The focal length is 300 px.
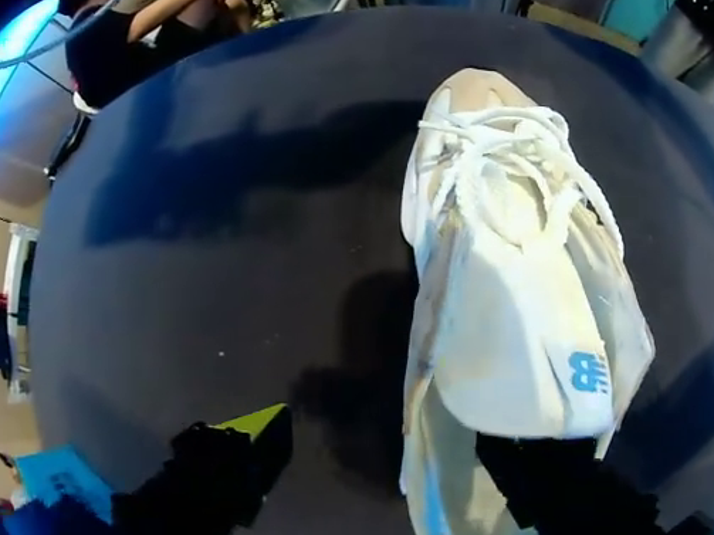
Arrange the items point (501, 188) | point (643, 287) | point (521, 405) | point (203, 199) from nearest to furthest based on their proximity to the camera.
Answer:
point (521, 405) → point (501, 188) → point (643, 287) → point (203, 199)

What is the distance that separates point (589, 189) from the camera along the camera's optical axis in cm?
8.6

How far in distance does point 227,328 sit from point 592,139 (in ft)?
1.096

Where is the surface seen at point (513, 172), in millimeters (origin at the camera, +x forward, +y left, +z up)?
(99, -58, 37)

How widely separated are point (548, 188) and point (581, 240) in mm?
25

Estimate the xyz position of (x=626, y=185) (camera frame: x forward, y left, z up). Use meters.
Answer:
(0.164, -0.215, 0.075)

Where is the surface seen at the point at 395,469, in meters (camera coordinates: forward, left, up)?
(0.165, -0.023, -0.133)

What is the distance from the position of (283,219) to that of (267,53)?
0.753 feet

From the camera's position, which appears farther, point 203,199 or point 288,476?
point 203,199

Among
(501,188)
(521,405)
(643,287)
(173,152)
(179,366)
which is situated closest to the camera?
(521,405)

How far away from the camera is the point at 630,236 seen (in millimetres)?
157

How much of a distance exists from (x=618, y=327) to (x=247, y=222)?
23.8 cm

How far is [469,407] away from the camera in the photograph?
65mm

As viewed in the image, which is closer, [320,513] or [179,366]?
[320,513]

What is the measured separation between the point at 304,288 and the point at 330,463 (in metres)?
0.124

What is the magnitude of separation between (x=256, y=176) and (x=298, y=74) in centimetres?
12.0

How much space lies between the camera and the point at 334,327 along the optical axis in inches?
7.63

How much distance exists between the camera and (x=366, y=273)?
0.196m

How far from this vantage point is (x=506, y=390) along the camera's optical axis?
0.207 ft

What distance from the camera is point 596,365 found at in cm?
6.1

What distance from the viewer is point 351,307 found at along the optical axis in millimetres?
194

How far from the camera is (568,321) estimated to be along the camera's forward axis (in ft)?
0.229

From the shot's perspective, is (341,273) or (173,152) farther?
(173,152)
